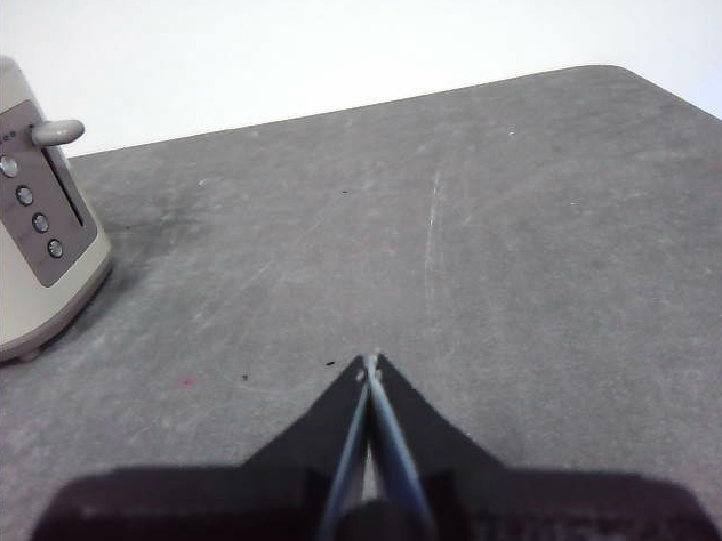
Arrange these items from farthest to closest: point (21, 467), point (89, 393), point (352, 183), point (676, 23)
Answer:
point (676, 23), point (352, 183), point (89, 393), point (21, 467)

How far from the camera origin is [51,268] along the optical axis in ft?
1.179

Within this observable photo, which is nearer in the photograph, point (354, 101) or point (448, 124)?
point (448, 124)

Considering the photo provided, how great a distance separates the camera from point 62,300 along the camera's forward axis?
1.201ft

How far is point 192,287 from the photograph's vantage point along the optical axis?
0.407 meters

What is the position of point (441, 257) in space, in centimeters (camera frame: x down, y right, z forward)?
(-1.0, 6.0, 38.1)

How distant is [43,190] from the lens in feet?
1.180

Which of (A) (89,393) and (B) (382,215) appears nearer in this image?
(A) (89,393)

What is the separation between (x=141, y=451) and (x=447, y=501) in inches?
10.26

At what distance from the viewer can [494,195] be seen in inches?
17.52

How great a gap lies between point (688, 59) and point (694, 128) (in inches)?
11.01

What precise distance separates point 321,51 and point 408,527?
0.696 m

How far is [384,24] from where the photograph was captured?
671 mm

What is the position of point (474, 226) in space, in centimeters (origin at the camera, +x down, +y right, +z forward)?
(-3.5, 9.1, 40.8)

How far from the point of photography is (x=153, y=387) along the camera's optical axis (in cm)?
31.7

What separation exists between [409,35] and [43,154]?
481 mm

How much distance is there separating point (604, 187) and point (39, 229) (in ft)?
1.396

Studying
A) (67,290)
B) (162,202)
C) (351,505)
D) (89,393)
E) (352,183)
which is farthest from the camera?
(162,202)

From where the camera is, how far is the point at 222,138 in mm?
725

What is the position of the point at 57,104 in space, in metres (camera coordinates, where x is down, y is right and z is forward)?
(-0.232, -0.423, 0.728)

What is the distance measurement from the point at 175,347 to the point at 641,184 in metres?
0.379

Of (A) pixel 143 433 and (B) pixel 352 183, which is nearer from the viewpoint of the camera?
(A) pixel 143 433

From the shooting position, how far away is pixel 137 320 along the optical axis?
38.1cm
